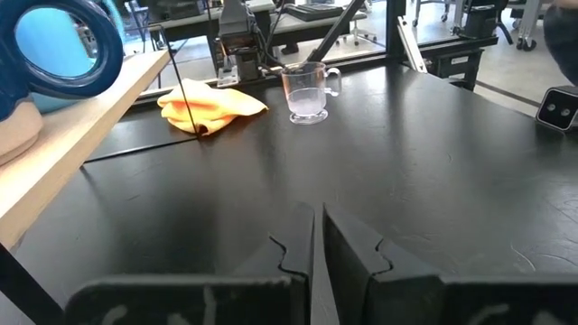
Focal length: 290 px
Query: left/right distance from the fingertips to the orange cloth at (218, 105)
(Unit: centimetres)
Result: left by 14.1cm
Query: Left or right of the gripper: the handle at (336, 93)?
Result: right
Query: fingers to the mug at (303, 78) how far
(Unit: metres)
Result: about 0.377m
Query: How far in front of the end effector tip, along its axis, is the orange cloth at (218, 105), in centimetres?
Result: about 42.5cm
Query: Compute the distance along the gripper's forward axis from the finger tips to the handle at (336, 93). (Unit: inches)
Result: about 15.5in
